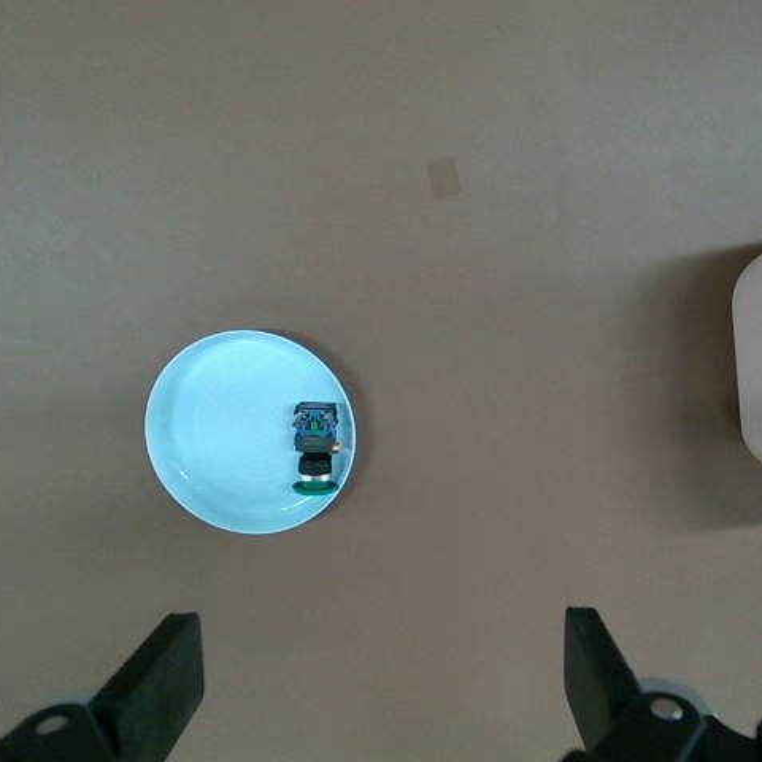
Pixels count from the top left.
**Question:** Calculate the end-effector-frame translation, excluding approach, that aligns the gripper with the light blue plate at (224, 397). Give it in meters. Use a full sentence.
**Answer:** Pointing the fingers straight at the light blue plate calls for a shift of 0.169 m left and 0.020 m up.

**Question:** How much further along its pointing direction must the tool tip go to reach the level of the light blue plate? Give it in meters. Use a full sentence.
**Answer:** The fingertips would come level with the light blue plate after a forward move of 0.385 m.

